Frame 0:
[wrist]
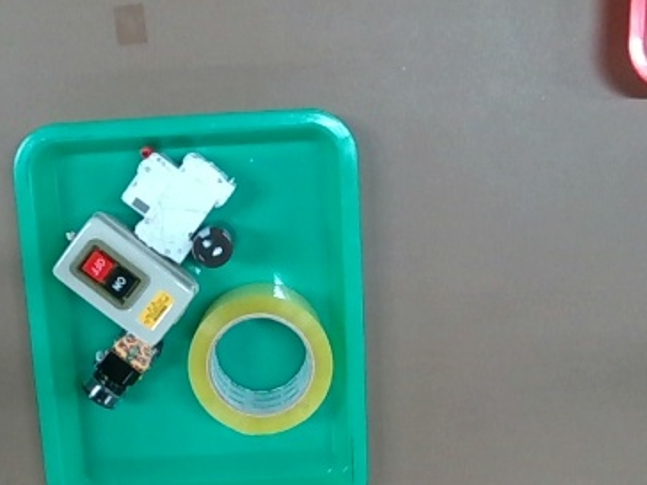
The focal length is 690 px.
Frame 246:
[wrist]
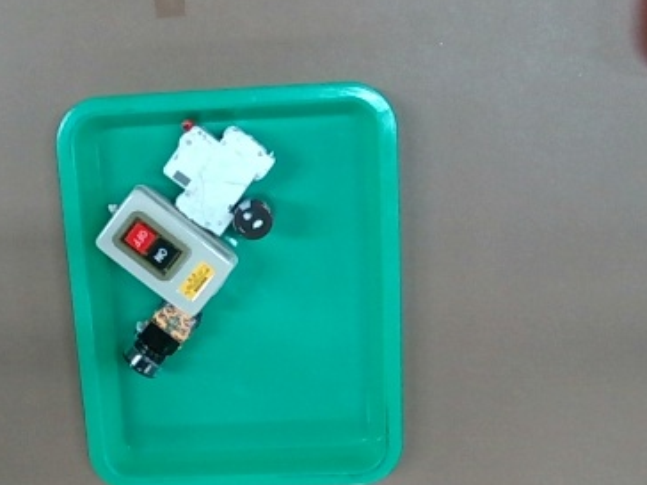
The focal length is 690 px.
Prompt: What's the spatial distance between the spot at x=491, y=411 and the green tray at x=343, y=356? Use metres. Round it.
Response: approximately 0.14 metres

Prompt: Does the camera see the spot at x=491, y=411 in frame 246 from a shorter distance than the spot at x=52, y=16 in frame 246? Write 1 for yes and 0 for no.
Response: 0

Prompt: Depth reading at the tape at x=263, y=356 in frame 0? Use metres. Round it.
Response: approximately 0.57 metres

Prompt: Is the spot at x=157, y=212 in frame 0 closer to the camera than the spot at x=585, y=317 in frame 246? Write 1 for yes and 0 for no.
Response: 1

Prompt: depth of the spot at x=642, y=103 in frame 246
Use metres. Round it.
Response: approximately 0.57 metres

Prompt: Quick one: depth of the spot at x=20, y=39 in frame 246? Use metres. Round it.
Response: approximately 0.53 metres

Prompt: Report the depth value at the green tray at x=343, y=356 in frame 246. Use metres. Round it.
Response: approximately 0.59 metres

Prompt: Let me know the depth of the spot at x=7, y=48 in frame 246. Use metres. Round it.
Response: approximately 0.53 metres

